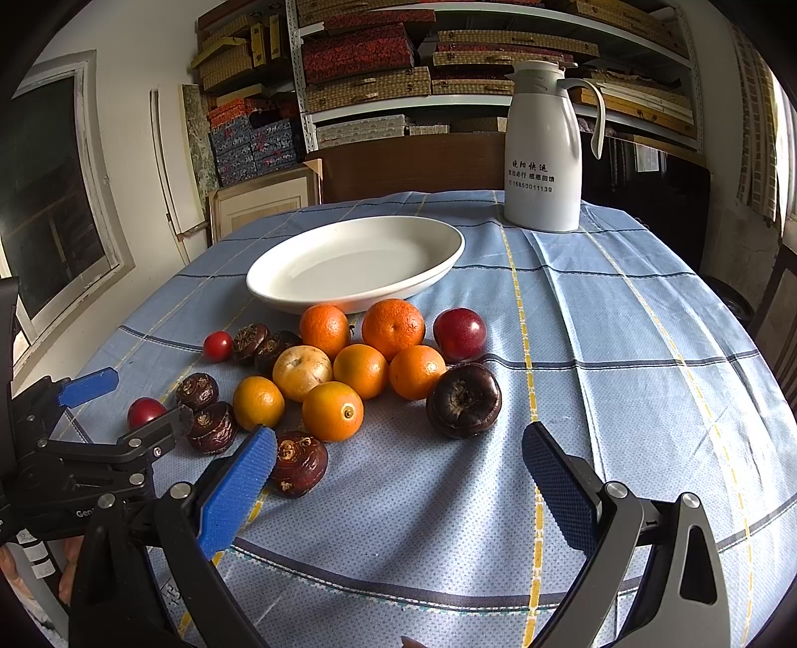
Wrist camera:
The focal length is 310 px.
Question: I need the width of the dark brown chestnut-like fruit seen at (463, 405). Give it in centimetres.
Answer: 4.0 centimetres

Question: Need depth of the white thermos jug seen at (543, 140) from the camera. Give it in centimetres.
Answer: 35.7 centimetres

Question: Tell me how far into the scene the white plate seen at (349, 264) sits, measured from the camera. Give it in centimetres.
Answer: 38.1 centimetres

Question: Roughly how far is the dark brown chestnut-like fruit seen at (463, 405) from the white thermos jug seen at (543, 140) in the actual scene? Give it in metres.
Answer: 0.429 metres

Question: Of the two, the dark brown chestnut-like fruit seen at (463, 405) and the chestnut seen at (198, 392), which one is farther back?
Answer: The chestnut

